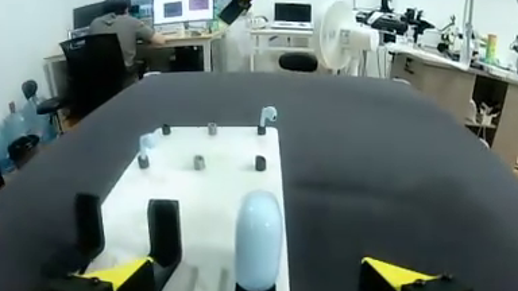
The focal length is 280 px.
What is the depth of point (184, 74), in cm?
65.8
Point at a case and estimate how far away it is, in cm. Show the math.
Location: (261, 237)
Opposite edges: (234, 241), (282, 242)
Size in the image = sqrt((282 - 234)**2 + (242 - 241)**2) = 48 px
Actual size ~ 2.2 cm
Depth = focal length * actual size / size in the image = 280 * 2.2 / 48 = 12.8 cm
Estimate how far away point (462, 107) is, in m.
1.26
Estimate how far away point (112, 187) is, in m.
0.25
